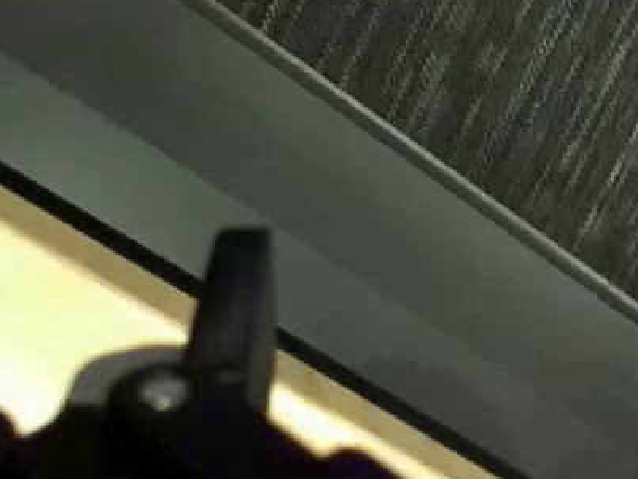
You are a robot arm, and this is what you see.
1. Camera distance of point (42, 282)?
Roughly 0.446 m from the viewpoint.
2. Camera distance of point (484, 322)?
Roughly 1.763 m from the viewpoint.
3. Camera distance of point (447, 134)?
Roughly 1.536 m from the viewpoint.
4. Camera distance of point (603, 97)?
Roughly 1.543 m from the viewpoint.
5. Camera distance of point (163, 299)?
Roughly 0.465 m from the viewpoint.
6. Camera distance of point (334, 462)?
Roughly 0.098 m from the viewpoint.
